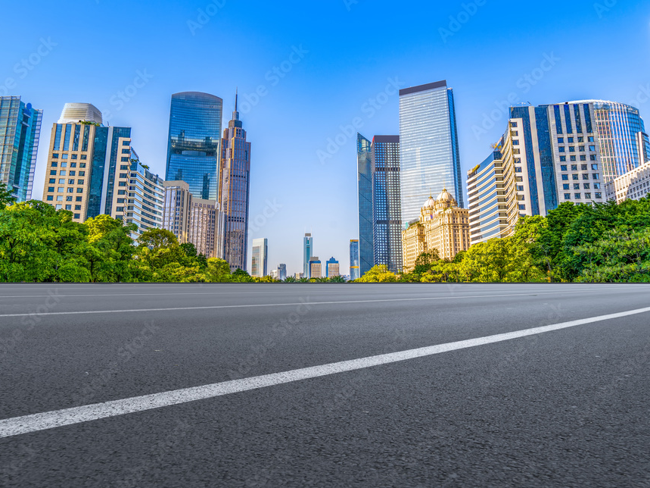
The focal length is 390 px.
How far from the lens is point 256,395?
180cm

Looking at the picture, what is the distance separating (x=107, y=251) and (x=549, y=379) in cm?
3059

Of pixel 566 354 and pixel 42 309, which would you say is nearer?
pixel 566 354

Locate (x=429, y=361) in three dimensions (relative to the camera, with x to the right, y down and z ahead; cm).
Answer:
(68, 77, 257)

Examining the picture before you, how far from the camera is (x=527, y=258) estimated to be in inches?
1875

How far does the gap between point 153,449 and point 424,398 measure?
1.15 meters

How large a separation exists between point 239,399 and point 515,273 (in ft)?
165

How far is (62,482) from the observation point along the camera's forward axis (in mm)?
991

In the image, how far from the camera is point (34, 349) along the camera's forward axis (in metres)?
2.75

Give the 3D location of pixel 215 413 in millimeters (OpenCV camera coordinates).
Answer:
(-445, 685, 1548)

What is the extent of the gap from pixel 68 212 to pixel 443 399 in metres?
36.2

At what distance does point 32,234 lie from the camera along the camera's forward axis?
1921 centimetres

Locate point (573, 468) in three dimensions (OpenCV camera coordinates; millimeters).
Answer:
(714, 647, 1148)

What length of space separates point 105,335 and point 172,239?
42.5 m

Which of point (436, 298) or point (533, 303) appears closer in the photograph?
point (533, 303)

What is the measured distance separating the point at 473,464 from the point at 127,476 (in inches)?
38.6

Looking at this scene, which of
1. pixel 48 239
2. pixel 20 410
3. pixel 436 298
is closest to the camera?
pixel 20 410

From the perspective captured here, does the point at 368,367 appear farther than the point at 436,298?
No

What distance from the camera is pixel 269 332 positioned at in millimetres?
3780

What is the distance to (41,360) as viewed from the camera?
2447mm

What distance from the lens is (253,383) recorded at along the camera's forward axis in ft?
6.55

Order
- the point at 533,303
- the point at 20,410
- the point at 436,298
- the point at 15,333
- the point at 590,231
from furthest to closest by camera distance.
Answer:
1. the point at 590,231
2. the point at 436,298
3. the point at 533,303
4. the point at 15,333
5. the point at 20,410

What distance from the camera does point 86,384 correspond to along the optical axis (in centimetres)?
195
